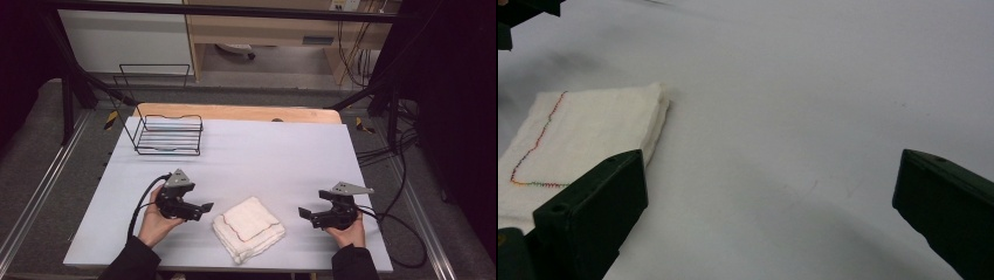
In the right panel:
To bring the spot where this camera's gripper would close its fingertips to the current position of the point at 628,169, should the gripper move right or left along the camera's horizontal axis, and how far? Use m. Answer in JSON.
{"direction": "left", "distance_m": 0.045}

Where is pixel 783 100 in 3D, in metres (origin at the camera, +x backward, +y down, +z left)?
(-0.190, -0.029, -0.028)

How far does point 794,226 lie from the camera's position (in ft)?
0.431

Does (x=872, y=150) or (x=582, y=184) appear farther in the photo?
(x=872, y=150)

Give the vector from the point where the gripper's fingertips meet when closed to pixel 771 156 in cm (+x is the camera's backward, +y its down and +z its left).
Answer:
(-5.0, 0.4, -0.7)

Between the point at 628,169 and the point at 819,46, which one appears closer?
the point at 628,169

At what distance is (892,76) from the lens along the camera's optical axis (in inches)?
7.12

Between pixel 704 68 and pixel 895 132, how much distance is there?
17.0 centimetres

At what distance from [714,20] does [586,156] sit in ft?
0.688

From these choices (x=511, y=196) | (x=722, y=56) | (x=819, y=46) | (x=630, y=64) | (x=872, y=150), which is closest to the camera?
(x=872, y=150)

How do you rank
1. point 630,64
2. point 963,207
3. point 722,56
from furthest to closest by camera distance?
point 630,64
point 722,56
point 963,207

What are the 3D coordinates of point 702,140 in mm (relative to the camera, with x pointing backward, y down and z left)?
(-184, 1, 31)

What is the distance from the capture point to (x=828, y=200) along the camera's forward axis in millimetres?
136

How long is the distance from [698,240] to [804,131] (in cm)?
9.4

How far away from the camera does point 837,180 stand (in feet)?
0.465

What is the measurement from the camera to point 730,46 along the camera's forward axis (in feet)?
0.835

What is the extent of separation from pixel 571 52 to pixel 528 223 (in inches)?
10.54

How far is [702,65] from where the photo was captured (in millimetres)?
245

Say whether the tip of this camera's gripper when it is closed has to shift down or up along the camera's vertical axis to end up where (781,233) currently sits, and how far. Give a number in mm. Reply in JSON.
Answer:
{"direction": "down", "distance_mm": 42}

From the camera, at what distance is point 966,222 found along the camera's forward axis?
0.065 meters

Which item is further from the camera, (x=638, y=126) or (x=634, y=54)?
(x=634, y=54)

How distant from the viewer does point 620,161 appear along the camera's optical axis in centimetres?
7.9

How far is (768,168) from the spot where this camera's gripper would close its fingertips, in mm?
46

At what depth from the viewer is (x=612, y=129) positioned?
0.189m

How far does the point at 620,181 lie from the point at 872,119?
0.149m

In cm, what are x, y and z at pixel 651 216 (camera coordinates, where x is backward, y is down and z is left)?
(-15.5, 4.7, 5.7)
